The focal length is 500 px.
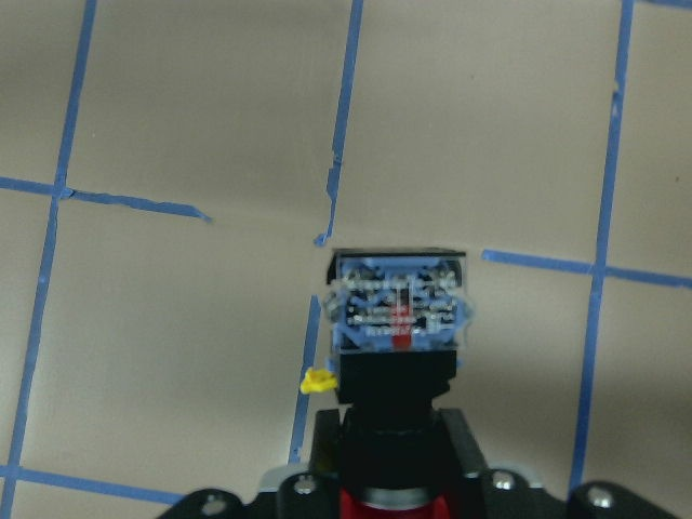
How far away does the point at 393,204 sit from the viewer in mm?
437

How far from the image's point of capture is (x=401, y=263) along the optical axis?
124 millimetres

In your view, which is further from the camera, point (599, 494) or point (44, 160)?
point (44, 160)

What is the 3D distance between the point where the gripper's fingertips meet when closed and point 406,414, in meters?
0.036

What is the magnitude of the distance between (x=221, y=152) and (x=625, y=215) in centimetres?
35.6

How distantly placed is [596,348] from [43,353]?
0.475m

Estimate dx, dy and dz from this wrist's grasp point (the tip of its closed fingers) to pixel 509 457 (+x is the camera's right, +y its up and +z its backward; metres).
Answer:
(0.124, -0.109, -0.264)

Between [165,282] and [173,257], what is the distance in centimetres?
2.2

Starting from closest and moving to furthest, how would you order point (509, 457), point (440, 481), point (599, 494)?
point (599, 494) → point (440, 481) → point (509, 457)

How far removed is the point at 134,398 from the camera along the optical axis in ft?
1.409

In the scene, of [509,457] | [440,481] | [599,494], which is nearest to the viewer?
[599,494]

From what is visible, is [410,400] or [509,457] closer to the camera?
[410,400]

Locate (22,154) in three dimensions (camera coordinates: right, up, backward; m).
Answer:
(-0.289, 0.095, -0.442)

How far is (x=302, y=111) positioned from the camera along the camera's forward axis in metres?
0.442

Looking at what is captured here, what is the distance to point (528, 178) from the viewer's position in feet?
1.434

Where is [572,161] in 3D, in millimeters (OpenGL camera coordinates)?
(195, 87, -437)

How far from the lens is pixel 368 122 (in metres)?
0.441

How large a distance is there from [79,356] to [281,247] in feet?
0.649

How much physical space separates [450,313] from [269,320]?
1.063 ft

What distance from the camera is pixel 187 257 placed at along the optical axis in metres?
0.436

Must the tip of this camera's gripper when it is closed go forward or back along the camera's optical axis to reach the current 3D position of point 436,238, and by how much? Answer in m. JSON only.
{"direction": "forward", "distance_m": 0.273}

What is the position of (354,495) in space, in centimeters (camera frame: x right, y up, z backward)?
(0.1, -5.9, -12.5)

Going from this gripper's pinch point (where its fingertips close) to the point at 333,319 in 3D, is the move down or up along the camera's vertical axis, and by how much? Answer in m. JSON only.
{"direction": "up", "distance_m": 0.043}

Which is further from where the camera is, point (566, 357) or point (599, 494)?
point (566, 357)

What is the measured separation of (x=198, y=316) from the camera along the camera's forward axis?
1.420 feet

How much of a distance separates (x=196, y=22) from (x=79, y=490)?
16.53 inches

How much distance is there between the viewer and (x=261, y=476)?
425mm
